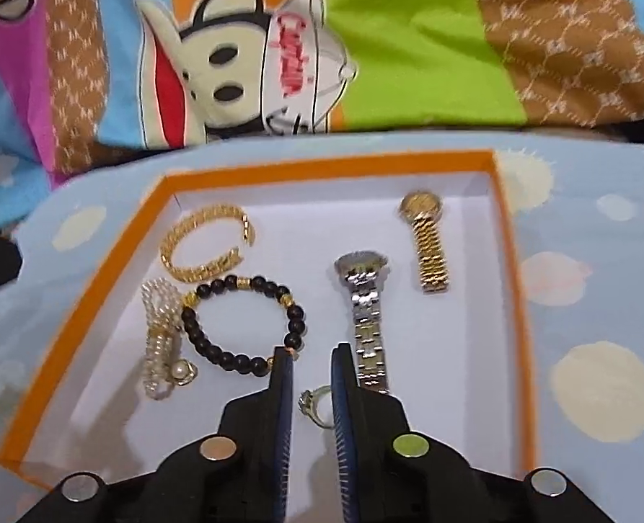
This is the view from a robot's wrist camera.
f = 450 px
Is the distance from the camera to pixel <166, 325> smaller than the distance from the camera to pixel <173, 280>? yes
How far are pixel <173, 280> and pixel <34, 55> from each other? 45.7 cm
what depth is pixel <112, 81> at 42.1 cm
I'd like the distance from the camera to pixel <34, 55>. 45.7 cm
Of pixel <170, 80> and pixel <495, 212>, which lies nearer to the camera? pixel <495, 212>
